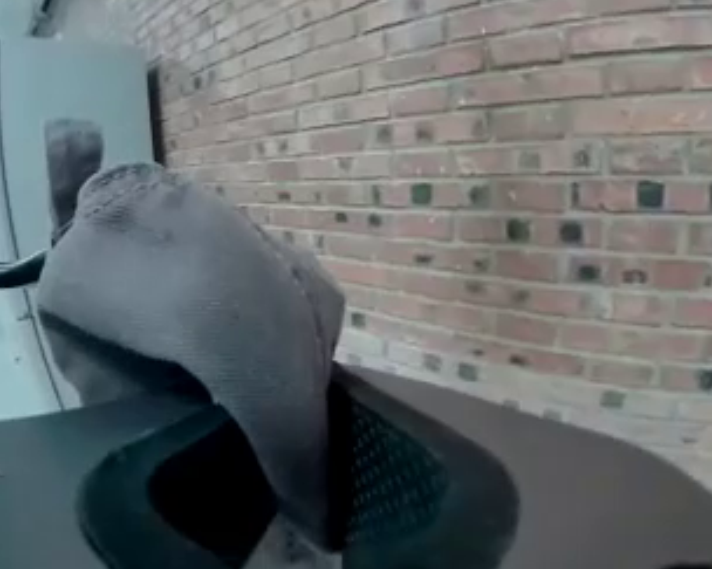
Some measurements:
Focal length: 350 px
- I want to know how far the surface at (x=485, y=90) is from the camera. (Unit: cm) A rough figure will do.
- About 51 cm.
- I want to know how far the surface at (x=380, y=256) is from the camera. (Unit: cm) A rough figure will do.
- About 75 cm.
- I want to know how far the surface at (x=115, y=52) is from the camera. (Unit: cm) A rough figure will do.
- About 81 cm.
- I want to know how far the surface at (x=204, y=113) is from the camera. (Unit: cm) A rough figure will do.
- About 91 cm.
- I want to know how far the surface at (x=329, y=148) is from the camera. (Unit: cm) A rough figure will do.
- About 72 cm.
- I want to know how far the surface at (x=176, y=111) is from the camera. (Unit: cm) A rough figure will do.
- About 98 cm.
